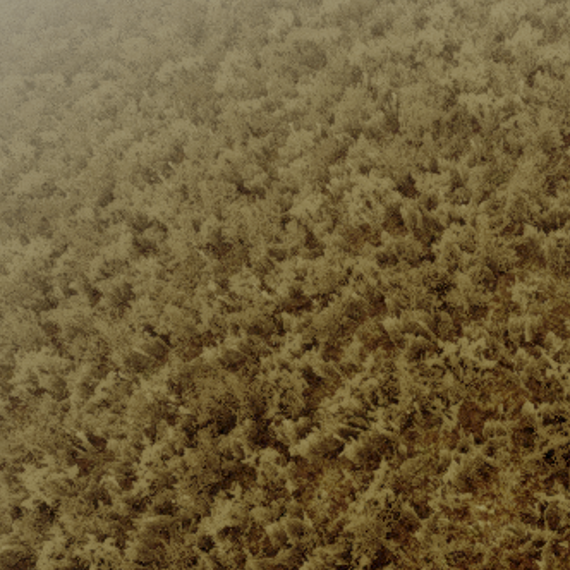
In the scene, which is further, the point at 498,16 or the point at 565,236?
the point at 498,16

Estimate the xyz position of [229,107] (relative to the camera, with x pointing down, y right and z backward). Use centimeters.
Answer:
(-285, -85, -871)

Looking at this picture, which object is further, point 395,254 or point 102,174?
point 102,174

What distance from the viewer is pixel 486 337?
520 cm

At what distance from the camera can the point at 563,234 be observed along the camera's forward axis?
5216 mm

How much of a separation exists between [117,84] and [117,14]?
3.09 metres

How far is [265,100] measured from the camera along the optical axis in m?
9.33

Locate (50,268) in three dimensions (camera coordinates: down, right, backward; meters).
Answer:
(-0.30, -3.41, -8.76)

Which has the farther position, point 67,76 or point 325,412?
point 67,76

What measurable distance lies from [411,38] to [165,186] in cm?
440

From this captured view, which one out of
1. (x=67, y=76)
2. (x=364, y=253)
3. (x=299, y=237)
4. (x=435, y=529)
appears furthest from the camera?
(x=67, y=76)

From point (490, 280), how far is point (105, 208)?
20.4 feet

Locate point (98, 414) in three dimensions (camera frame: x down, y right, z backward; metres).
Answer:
(1.47, -2.11, -6.98)

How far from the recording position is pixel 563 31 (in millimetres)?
7588

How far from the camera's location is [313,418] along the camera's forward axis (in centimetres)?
562

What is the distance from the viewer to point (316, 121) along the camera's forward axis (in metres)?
8.27

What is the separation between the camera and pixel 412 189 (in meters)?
7.01

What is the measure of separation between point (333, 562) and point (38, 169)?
8.70 metres

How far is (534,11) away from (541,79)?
1.79 metres

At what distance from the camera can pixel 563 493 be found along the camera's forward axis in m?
4.09

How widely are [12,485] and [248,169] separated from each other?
4728 millimetres

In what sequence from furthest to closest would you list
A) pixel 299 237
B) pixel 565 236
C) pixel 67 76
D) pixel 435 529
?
pixel 67 76 → pixel 299 237 → pixel 565 236 → pixel 435 529

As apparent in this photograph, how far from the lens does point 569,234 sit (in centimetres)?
521
